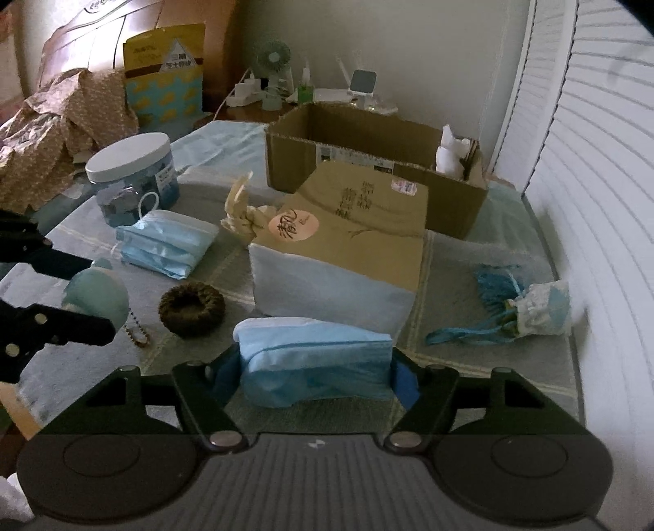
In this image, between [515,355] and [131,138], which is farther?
[131,138]

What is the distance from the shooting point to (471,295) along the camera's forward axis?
0.742ft

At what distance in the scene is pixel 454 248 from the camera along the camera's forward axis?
0.881 feet

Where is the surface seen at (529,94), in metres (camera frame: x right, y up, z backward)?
(0.521, 0.456, -0.504)

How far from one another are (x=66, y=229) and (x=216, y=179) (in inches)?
7.96

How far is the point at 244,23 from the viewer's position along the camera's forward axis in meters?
0.703

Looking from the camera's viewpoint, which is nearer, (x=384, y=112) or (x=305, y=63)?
(x=384, y=112)

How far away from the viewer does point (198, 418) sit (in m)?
0.064

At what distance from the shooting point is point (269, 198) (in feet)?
1.025

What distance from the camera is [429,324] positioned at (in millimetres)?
206

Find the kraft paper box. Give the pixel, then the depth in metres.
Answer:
(351, 228), 0.177 metres

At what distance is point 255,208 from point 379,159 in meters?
0.120

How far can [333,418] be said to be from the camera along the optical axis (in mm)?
157

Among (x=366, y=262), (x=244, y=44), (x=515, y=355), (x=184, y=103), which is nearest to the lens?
(x=366, y=262)

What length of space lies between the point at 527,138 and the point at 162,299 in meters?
0.737

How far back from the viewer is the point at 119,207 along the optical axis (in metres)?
0.257

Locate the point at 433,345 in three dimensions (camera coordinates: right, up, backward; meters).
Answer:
(0.079, -0.045, -0.194)

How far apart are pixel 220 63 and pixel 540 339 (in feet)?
3.271

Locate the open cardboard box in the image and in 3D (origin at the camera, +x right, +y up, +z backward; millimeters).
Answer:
[368,135], at (67, 191, -365)
